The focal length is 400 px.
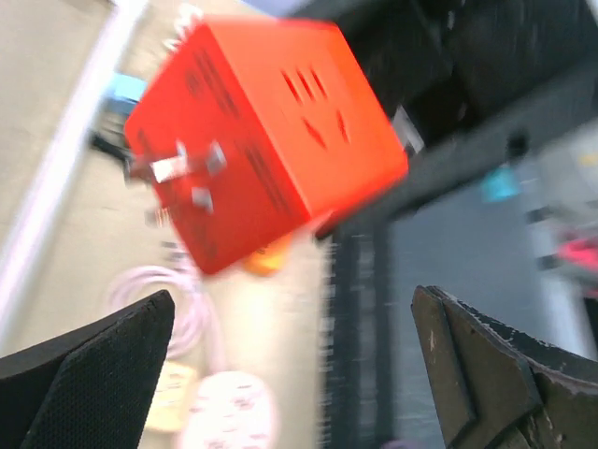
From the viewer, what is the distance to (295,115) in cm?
10.7

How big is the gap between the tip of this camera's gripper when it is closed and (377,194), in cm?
4.6

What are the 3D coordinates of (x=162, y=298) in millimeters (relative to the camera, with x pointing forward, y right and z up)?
(140, -47, -25)

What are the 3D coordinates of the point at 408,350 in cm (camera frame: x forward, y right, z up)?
(56.5, 15.8, -18.0)

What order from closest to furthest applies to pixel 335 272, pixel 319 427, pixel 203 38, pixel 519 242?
pixel 203 38 → pixel 319 427 → pixel 335 272 → pixel 519 242

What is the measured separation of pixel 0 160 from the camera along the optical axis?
0.44 meters

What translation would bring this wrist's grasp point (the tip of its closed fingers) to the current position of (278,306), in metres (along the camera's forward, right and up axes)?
(0.364, -0.026, -0.079)

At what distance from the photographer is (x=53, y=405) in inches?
3.23

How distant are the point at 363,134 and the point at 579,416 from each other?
0.291 ft

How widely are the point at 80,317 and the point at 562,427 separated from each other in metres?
0.43

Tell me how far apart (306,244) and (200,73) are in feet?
1.54

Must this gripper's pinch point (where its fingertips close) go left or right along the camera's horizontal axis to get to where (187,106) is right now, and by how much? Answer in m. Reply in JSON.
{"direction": "left", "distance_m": 0.031}

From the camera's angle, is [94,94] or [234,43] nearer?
[234,43]

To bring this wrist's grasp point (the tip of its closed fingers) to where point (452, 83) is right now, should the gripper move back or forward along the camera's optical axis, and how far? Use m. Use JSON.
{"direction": "forward", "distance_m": 0.025}

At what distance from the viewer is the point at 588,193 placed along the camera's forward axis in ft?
3.45

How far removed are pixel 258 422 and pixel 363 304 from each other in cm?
22.0

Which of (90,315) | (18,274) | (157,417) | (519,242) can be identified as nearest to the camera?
(157,417)

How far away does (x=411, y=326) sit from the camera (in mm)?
585

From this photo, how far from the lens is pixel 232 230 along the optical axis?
116mm

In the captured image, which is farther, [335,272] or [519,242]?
[519,242]

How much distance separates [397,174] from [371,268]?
0.48 meters

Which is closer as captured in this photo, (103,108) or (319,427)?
(319,427)

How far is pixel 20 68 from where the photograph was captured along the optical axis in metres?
0.49

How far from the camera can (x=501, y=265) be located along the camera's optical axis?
74.7 centimetres

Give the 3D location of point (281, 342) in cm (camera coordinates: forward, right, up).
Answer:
(49.3, -2.1, -14.5)

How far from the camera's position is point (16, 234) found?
39.3 centimetres

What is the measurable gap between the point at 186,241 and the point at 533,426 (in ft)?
0.34
